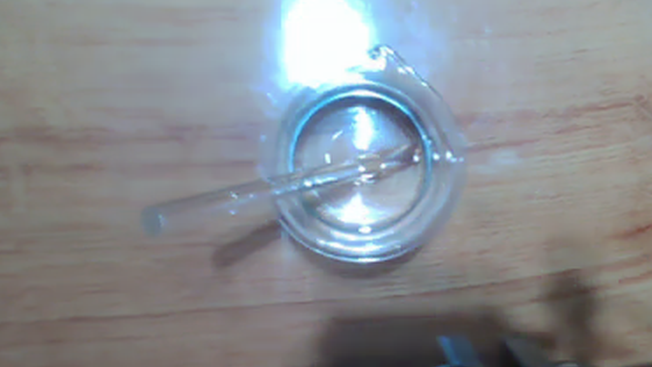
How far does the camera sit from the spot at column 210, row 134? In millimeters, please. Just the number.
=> 443
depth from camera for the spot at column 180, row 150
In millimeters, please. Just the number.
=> 444
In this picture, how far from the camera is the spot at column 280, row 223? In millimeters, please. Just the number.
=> 443
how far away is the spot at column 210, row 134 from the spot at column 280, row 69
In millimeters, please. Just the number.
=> 53
